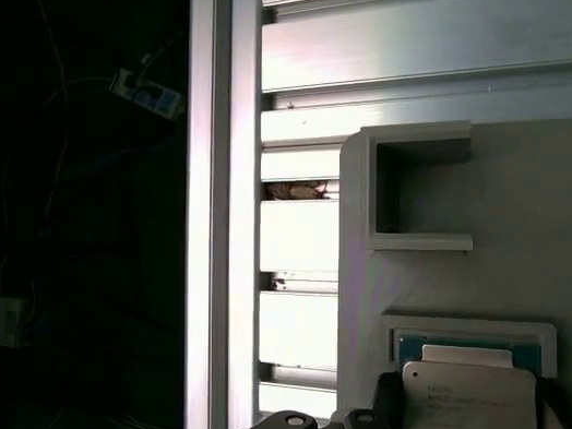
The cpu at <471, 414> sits 0.16 m from the camera.
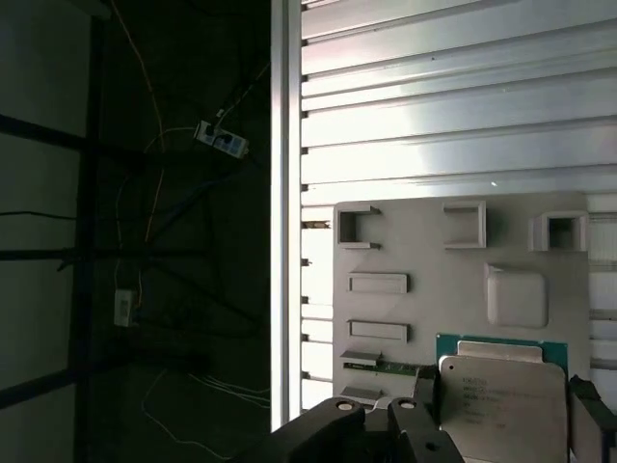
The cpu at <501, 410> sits 0.14 m from the camera.
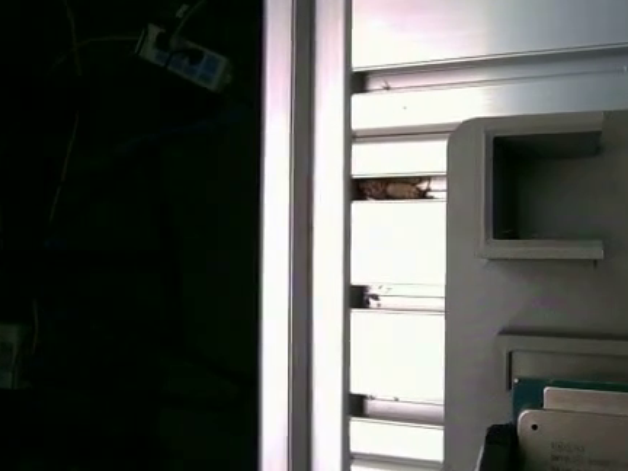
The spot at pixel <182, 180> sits 1.34 m from the camera.
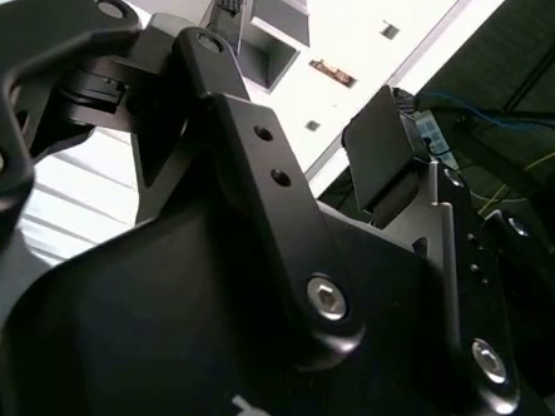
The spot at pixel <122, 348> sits 0.06 m from the camera.
